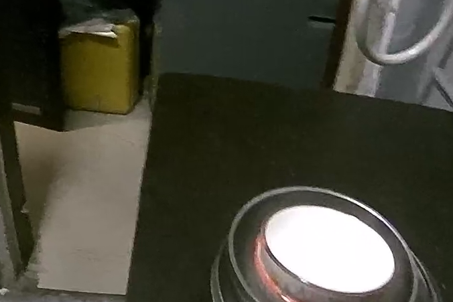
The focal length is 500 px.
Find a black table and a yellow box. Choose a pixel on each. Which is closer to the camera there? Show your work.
Black table: at (301, 149), depth ≈ 49.7 cm
Yellow box: at (100, 69), depth ≈ 174.5 cm
Depths: 49.7 < 174.5
Closer to the camera: black table
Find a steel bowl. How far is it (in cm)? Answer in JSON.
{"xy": [402, 276], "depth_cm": 29.5}
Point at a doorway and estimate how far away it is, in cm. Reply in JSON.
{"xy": [141, 15], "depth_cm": 170.1}
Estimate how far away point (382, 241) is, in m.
0.308
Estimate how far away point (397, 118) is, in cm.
56.7
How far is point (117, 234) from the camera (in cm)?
143.9
